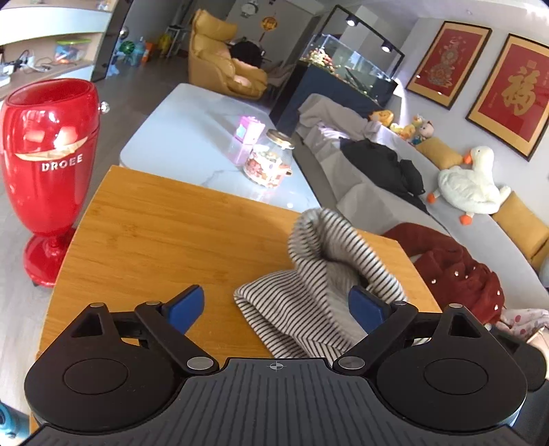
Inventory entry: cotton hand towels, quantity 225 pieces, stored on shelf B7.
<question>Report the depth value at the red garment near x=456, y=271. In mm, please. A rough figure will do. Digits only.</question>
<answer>735</answer>
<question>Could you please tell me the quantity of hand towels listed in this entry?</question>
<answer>225 pieces</answer>
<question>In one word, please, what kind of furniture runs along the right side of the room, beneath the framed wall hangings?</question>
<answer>Sofa</answer>
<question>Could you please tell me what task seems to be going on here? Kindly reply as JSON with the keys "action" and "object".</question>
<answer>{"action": "handling or folding", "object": "striped cloth item"}</answer>
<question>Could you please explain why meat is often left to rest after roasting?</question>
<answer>Resting helps the meat keep more of its juices when it is cut.</answer>
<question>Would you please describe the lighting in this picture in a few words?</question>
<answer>Fairly bright, even indoor lighting</answer>
